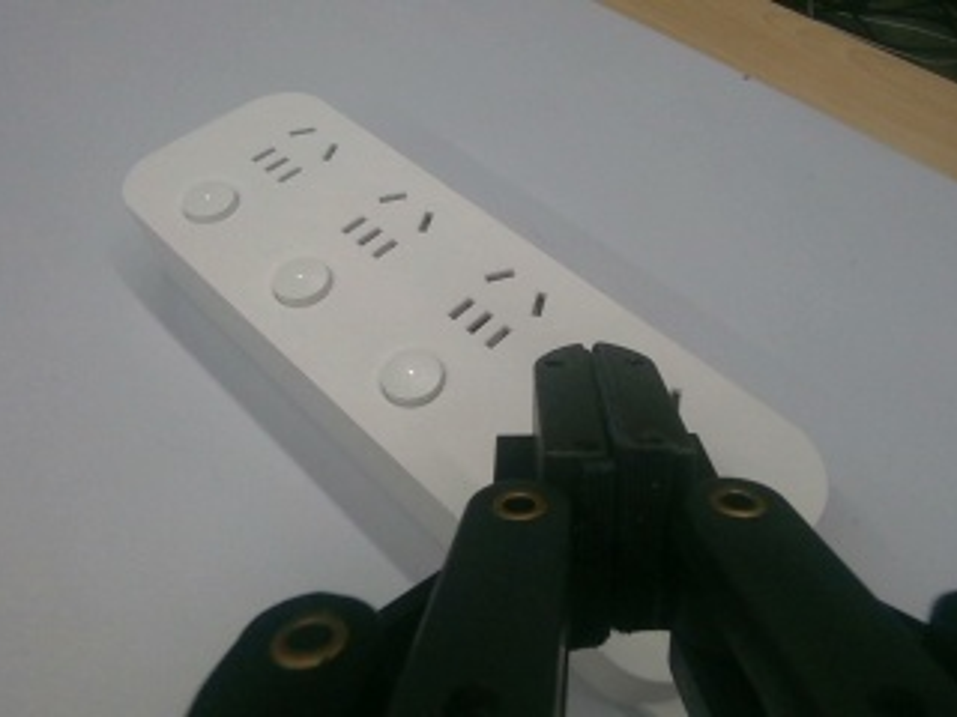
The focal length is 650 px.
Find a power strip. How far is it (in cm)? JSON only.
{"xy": [381, 294], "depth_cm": 16.3}
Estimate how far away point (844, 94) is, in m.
0.30
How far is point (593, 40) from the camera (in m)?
0.29
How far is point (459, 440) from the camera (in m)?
0.14
